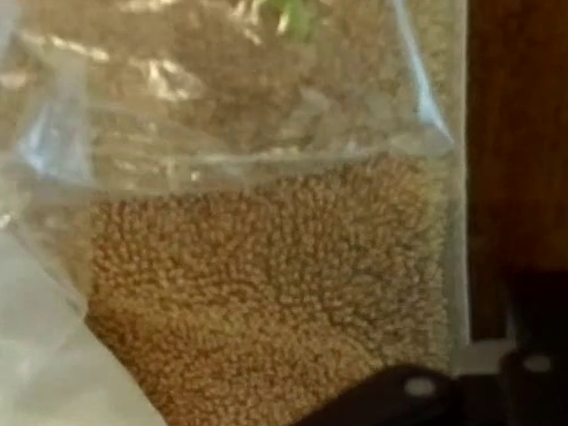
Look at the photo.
**Distance between pixel <452, 151> and pixel <167, 131> please
(1) 5.3 centimeters
(2) 3.6 centimeters**
(1)

**What distance separates pixel <167, 131> from the camera?
(1) 9.5 centimeters
(2) 3.6 centimeters
(3) 5.8 centimeters
(4) 15.5 centimeters**
(4)

**How far is pixel <380, 233> from where the picture was taken?
(1) 16.6 centimeters
(2) 31.3 centimeters**
(1)

**Is the gap between the camera and pixel <383, 269> smaller than 9.9 centimeters?
(1) Yes
(2) No**
(2)

**is the camera less than 7.8 centimeters away from pixel <112, 202>
(1) No
(2) Yes**
(1)

**What is the distance between the camera and pixel <504, 91>?
(1) 10.4 centimeters
(2) 23.6 centimeters
(3) 15.7 centimeters
(4) 6.9 centimeters**
(3)

